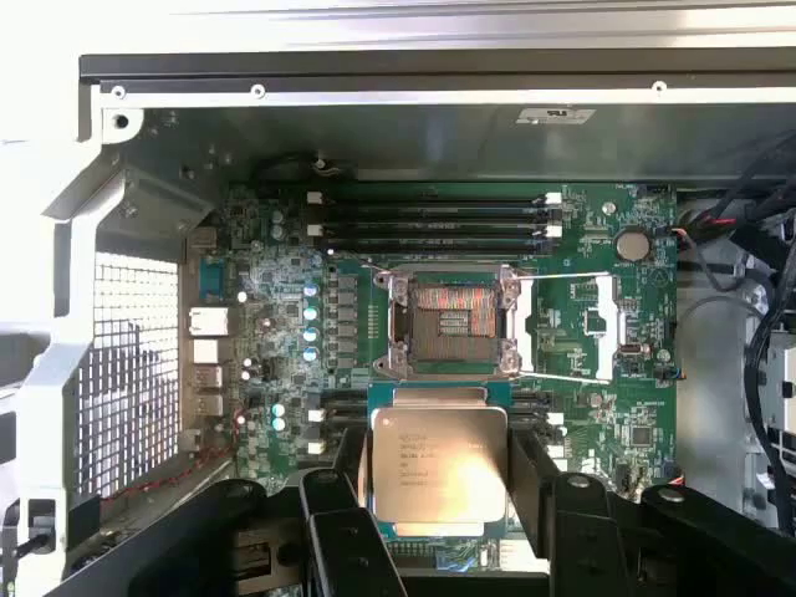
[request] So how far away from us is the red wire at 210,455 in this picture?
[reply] 30.9 centimeters
